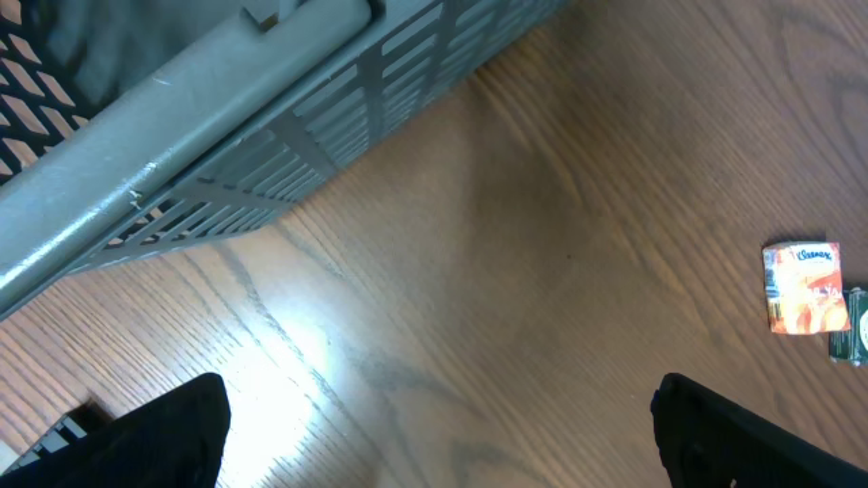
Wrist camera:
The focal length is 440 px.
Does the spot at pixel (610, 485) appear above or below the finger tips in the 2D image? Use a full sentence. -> The spot at pixel (610, 485) appears below the finger tips in the 2D image.
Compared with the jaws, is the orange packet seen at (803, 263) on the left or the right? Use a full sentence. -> Aligning the TCP with the orange packet seen at (803, 263) requires a shift to the right.
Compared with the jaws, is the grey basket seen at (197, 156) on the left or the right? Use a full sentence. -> Aligning the TCP with the grey basket seen at (197, 156) requires a shift to the left.
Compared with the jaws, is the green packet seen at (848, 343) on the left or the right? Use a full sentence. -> Aligning the TCP with the green packet seen at (848, 343) requires a shift to the right.
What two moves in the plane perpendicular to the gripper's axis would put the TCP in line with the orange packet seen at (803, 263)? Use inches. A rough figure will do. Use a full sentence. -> The sideways and vertical offset from the gripper's axis to the orange packet seen at (803, 263) is 12in to the right and 4in down.
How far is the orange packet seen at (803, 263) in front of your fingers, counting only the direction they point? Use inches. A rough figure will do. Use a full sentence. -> Along where the gripper points, the separation between its tips and the orange packet seen at (803, 263) is 10in.
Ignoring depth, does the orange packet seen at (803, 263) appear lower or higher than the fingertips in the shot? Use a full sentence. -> The orange packet seen at (803, 263) is higher in the shot.
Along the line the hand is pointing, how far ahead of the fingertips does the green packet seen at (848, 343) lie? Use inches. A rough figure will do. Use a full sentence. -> Along the gripper's pointing direction, the green packet seen at (848, 343) lies ahead of the fingertips by 9in.
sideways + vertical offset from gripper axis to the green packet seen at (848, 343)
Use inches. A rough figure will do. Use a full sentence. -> The sideways and vertical offset from the gripper's axis to the green packet seen at (848, 343) is 14in to the right and 7in down.
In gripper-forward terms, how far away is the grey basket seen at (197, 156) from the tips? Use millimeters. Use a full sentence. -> Only counting the approach direction, the grey basket seen at (197, 156) is forward of the fingertip plane by 50mm.
